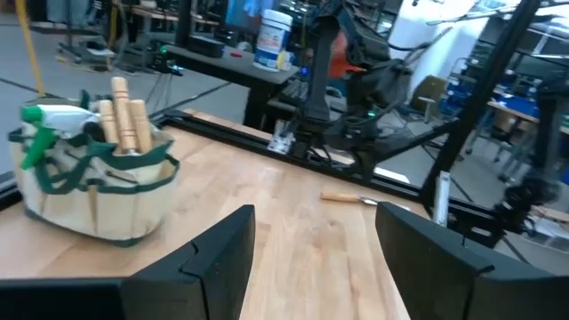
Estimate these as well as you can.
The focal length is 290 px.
please estimate depth for the green spray bottle
In cm, please. Round it.
=> Depth: 32 centimetres.
Project the fingertip-to-pale wooden tool handle located at <137, 107> vector onto the approach axis: how long is it in cm? Round it.
=> Looks like 26 centimetres.
Is the pale wooden tool handle located at <137, 107> further left than the gripper is?
=> yes
Relative to my fingertips, how far to the side is the green spray bottle in cm? Round it.
=> My estimate is 27 centimetres to the left.
